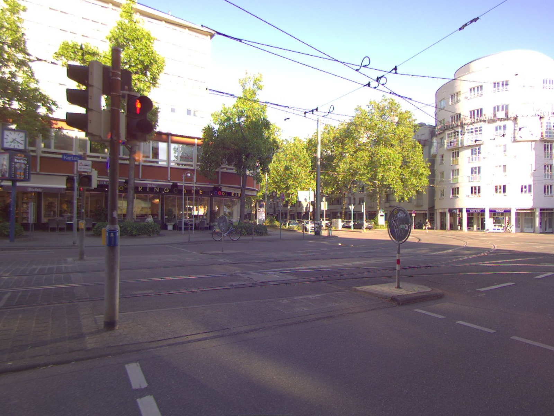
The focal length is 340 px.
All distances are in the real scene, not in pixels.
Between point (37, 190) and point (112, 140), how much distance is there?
22.1 m

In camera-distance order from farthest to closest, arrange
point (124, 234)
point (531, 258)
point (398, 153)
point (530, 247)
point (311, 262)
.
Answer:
point (398, 153)
point (124, 234)
point (530, 247)
point (531, 258)
point (311, 262)

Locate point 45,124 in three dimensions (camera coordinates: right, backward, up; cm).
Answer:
(-1456, -2111, 505)

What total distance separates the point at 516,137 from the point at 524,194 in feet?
25.5

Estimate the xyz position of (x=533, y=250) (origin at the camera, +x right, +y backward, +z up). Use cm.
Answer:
(1139, -1549, -183)

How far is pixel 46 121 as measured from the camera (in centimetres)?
2360

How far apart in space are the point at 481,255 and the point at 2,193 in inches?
1179

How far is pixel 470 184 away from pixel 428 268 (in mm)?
49336

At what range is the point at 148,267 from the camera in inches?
356

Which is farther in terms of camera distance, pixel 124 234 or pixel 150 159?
pixel 150 159

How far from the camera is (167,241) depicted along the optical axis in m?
19.5

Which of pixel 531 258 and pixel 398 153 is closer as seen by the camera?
pixel 531 258

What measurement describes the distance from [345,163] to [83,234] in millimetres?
44163

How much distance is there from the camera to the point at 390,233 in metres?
6.74

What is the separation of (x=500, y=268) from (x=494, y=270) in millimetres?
413

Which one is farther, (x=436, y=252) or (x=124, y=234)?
(x=124, y=234)

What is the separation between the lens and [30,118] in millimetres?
19068

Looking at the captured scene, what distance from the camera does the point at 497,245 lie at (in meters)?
18.0

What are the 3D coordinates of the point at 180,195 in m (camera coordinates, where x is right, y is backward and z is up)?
(-8.83, -30.72, 1.10)

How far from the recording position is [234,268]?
916cm

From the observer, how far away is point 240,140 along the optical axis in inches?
1055

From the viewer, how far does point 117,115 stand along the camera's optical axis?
4.29 metres

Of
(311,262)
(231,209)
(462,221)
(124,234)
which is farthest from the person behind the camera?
(462,221)
